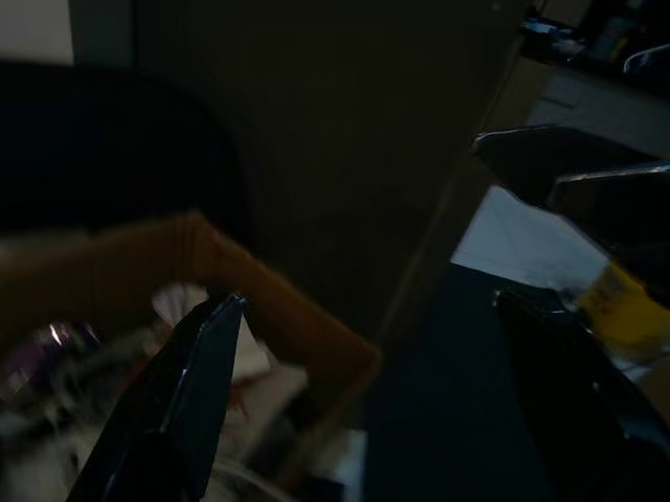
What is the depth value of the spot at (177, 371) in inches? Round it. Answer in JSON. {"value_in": 3}
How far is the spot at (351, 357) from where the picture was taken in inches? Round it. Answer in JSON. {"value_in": 19}
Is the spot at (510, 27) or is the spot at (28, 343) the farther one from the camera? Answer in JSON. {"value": "spot at (510, 27)"}
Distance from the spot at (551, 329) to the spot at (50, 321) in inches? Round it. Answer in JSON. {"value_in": 20}
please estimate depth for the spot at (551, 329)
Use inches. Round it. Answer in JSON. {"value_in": 3}
